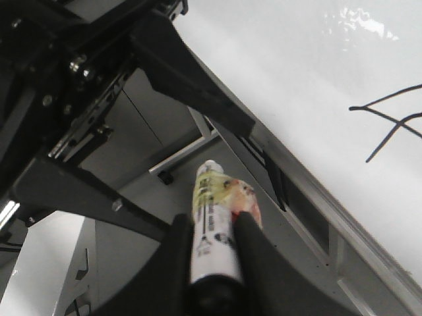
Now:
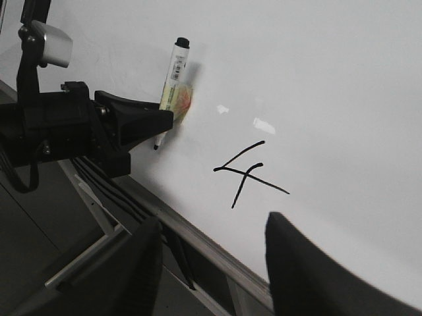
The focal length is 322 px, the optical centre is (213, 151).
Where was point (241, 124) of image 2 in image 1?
[409, 49]
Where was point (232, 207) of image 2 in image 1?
[366, 162]
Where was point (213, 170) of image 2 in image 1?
[349, 108]
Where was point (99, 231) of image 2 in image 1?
[198, 132]
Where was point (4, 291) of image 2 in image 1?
[117, 171]
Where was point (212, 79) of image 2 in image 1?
out of view
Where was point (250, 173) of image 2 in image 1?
[406, 123]
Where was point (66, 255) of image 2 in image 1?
[167, 149]
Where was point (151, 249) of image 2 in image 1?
on the gripper
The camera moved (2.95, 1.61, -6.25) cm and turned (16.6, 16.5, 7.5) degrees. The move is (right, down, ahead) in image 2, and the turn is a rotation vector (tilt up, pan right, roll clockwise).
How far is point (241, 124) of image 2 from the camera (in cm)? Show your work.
Same point in image 1: (409, 49)
Lens distortion: small
Corrected for the turn = (409, 49) rotated by (-16.6, -16.5, -7.5) degrees = (285, 136)
Shift in x = 285 − 241 = 44 px
Pixels from centre = 285 − 213 = 72 px
Depth = (focal length × move right − pixels from centre × move ahead) ÷ shift = (322 × 2.95 − 72 × (-6.25)) ÷ 44 = (949.9 − (-450)) ÷ 44 = 1399.9 ÷ 44 = 31.8 cm
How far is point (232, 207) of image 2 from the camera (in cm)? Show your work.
Same point in image 1: (366, 162)
Lens distortion: small
Corrected for the turn = (366, 162) rotated by (-16.6, -16.5, -7.5) degrees = (273, 240)
Shift in x = 273 − 232 = 41 px
Pixels from centre = 273 − 213 = 60 px
Depth = (focal length × move right − pixels from centre × move ahead) ÷ shift = (322 × 2.95 − 60 × (-6.25)) ÷ 41 = (949.9 − (-375)) ÷ 41 = 1324.9 ÷ 41 = 32.3 cm
